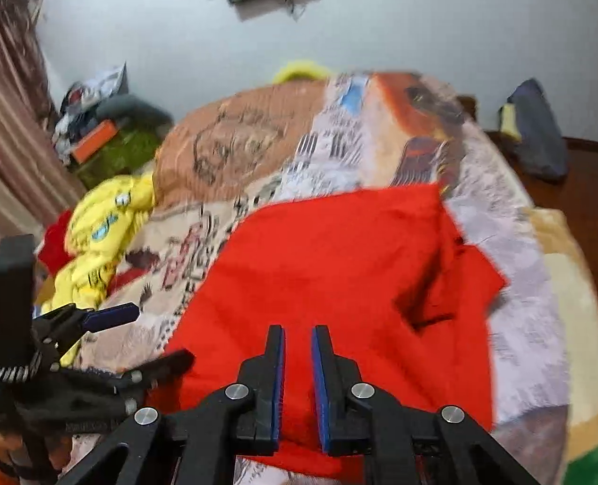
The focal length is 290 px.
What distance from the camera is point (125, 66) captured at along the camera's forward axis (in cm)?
132.4

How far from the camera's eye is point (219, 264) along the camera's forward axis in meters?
0.271

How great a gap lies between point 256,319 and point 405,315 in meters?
0.109

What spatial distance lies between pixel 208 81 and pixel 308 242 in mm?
1537

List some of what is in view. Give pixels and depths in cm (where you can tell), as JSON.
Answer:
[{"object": "red garment", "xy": [326, 281], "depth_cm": 21.8}, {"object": "dark bag", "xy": [533, 130]}]

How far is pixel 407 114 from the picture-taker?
53.5 centimetres

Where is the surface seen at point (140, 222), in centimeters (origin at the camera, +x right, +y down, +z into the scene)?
(-37.1, -5.2, 61.0)

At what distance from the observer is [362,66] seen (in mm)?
1197

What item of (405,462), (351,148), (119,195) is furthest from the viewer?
(119,195)

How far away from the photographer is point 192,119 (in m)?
0.703

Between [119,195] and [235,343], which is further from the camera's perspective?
[119,195]

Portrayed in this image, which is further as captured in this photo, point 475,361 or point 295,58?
point 295,58

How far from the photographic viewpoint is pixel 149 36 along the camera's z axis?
1175 mm

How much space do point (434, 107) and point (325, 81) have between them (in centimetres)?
30.5

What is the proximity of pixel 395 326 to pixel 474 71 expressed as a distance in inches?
57.83

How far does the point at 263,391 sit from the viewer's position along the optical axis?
79mm

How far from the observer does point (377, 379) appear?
16.2cm

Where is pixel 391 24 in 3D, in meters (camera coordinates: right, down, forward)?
(0.419, -0.999, 0.998)
